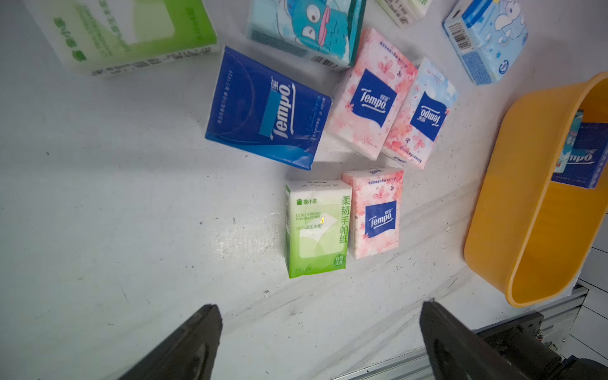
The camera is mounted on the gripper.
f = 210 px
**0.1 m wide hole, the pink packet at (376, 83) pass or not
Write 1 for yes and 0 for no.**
1

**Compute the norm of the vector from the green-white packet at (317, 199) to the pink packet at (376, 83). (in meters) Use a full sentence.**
distance from the green-white packet at (317, 199) to the pink packet at (376, 83) is roughly 0.089 m

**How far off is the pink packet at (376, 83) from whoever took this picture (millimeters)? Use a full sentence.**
From where the picture was taken, the pink packet at (376, 83) is about 151 mm away.

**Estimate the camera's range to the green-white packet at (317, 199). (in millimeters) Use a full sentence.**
The estimated depth of the green-white packet at (317, 199) from the camera is 162 mm.

